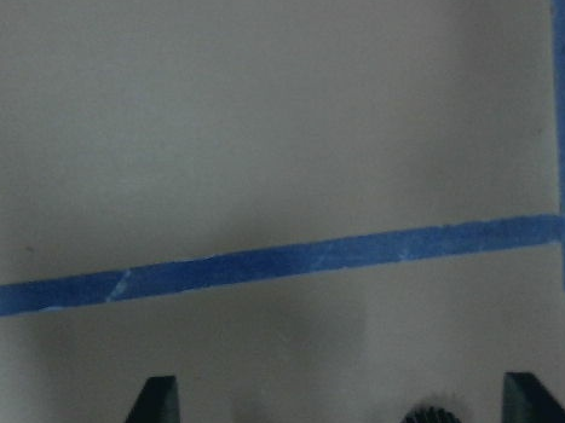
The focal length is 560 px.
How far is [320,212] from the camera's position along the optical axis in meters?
0.17

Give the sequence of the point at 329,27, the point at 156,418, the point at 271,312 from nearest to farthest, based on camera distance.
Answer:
the point at 156,418, the point at 329,27, the point at 271,312

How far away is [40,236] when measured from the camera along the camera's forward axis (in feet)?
0.56

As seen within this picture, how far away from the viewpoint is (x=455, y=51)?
156mm

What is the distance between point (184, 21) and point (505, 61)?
9.1 cm

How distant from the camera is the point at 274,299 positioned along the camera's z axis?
17.5 cm

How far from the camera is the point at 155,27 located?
15.7 centimetres

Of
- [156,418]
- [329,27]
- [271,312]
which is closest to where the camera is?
[156,418]

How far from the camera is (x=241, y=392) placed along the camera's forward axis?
7.17 inches

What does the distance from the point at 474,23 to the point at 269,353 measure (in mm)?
116

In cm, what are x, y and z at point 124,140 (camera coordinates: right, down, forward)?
(-4.6, -2.1, 16.4)

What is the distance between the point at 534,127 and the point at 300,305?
8.7 cm

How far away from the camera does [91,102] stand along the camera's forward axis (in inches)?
6.37

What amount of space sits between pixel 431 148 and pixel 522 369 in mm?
77

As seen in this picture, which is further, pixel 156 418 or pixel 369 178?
pixel 369 178

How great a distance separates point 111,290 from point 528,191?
12.9 cm

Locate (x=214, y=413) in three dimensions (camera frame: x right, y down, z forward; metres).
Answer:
(-0.022, 0.065, 0.184)

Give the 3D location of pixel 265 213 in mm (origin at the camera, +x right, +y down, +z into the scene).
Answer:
(-5, 1, 168)

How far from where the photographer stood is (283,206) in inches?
6.60

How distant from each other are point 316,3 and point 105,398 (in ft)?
0.45

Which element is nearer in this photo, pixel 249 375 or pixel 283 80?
pixel 283 80

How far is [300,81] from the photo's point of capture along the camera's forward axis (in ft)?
0.52

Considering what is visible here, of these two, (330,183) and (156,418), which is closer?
(156,418)
